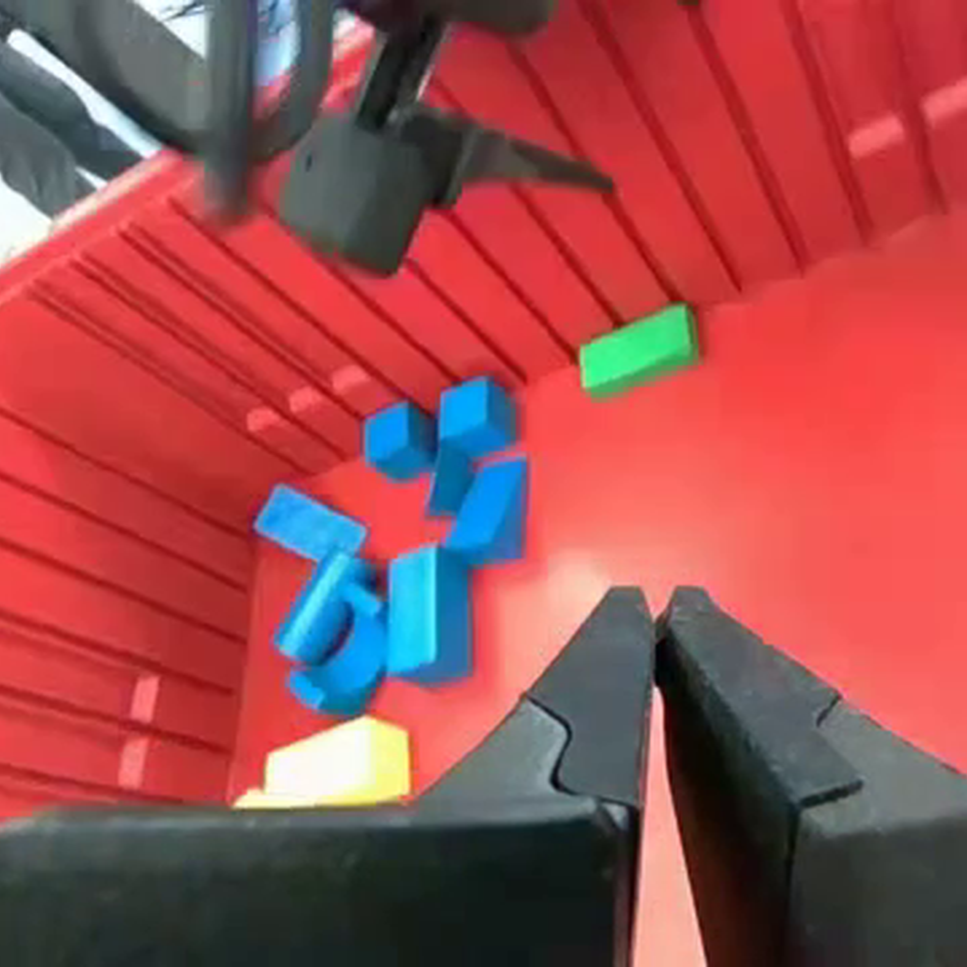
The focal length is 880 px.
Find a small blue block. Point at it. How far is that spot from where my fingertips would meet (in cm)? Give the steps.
Where the fingertips would meet: pixel (671, 621), depth ≈ 10.9 cm
Small blue block: pixel (479, 428), depth ≈ 37.2 cm
Forward = object depth − fingertip depth = 37.2 − 10.9 = 26.3 cm
Right of the fingertips ≈ -5.6 cm
Down from the fingertips ≈ -3.7 cm
Straight-line distance = √(forward² + right² + down²) = √(26.3² + (-5.6)² + (-3.7)²) = 27.1 cm
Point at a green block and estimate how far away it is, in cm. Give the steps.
Position in the image: (648, 347)
Edges: (580, 378), (693, 330)
Apparent size = √((693 − 580)² + (378 − 330)²) = 123 px
True size ≈ 5.2 cm
Distance from the camera = focal length × true size / apparent size = 880 × 5.2 / 123 = 37.2 cm
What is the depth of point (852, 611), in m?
0.28
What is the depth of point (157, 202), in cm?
30.0
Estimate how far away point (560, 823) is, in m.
0.03
